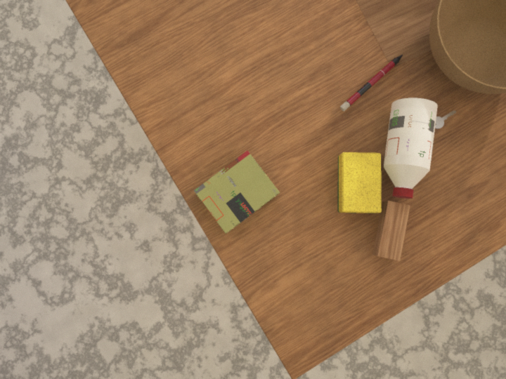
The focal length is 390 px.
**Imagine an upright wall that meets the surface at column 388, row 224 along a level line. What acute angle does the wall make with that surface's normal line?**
About 0°.

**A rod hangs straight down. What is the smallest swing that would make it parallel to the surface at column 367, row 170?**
About 90°.

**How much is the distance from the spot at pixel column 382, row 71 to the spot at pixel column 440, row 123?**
About 13cm.

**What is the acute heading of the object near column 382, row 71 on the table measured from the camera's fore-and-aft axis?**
About 48°.

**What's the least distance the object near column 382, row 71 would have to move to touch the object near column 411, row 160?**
About 5cm.

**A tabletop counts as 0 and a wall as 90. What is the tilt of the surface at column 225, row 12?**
About 0°.

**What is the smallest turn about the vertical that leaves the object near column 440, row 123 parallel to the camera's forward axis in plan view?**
About 67°.

